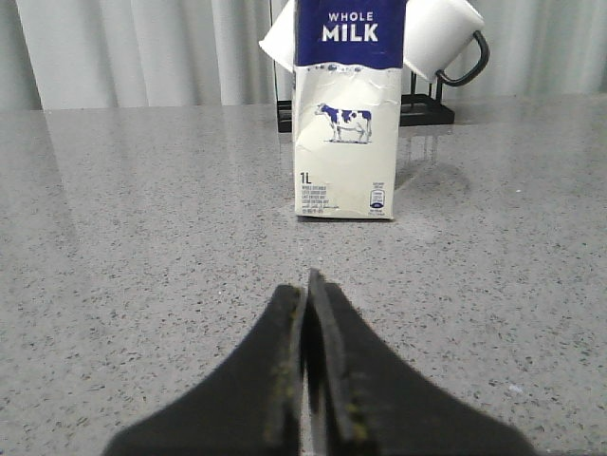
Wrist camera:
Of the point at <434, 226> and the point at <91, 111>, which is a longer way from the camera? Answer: the point at <91, 111>
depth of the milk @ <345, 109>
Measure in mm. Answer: roughly 313 mm
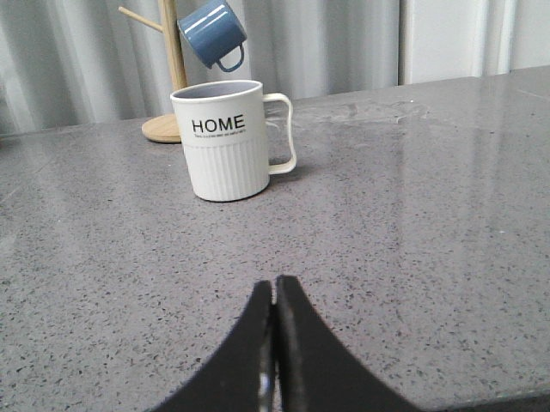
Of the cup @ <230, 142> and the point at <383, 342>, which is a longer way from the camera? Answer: the cup @ <230, 142>
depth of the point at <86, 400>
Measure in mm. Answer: roughly 185 mm
